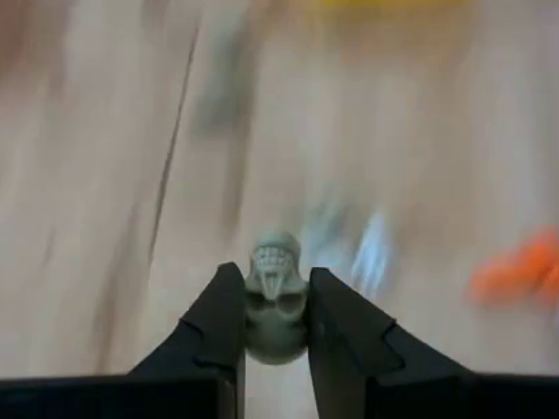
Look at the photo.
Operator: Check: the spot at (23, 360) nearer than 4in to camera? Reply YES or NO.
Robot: NO
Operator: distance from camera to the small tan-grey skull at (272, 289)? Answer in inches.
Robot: 3.8in
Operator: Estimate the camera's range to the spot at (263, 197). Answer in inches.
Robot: 10.1in
